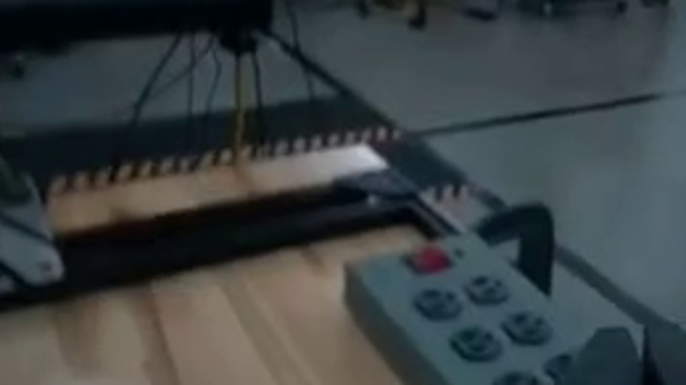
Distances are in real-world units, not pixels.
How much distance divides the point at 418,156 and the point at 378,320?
232.3 cm

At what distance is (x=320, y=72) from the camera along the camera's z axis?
371.9 cm

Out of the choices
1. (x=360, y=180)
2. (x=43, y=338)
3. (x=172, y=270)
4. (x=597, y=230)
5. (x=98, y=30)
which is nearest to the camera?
(x=43, y=338)

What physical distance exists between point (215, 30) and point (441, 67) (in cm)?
291.8

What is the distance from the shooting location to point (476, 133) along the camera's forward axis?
3169 millimetres

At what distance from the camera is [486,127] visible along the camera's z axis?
321.8 cm

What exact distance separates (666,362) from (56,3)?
92.6cm

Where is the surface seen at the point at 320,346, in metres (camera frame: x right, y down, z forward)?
(-0.013, 0.109, 0.619)

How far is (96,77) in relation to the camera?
11.879ft

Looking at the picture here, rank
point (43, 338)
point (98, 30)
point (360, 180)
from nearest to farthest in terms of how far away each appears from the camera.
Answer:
point (43, 338) → point (360, 180) → point (98, 30)

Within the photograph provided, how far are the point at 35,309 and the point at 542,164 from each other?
241.5 centimetres

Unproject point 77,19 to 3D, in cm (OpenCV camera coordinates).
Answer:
(-25.9, -17.4, 95.0)

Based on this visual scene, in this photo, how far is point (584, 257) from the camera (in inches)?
92.18

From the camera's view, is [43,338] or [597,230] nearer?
[43,338]

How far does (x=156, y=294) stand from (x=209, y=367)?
0.11m

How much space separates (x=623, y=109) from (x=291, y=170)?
277.6cm

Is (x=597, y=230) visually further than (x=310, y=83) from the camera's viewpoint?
No

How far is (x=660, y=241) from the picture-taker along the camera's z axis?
2.40m

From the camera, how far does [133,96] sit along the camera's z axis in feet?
11.26

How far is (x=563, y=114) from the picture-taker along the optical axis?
3316mm

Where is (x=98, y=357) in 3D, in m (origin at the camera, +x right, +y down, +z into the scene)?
(-0.158, 0.111, 0.623)

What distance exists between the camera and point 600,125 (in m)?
3.22
